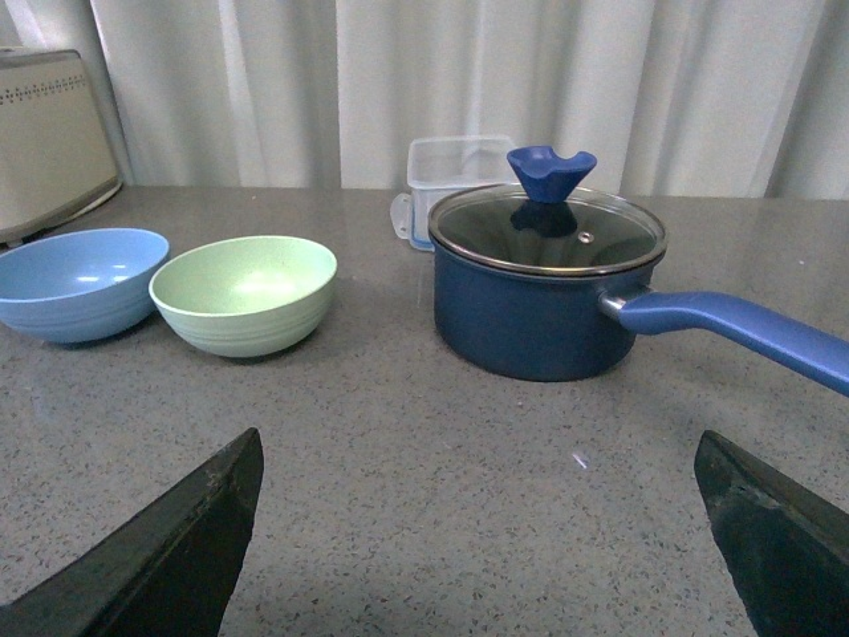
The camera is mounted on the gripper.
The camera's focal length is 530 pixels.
Question: To be centred horizontally in the shot, must the blue bowl at column 63, row 305 move to the right or to the left?
Answer: right

Question: To widen the gripper's gap from the green bowl at column 243, row 297, is a move to the left or to the right needed?
Answer: right

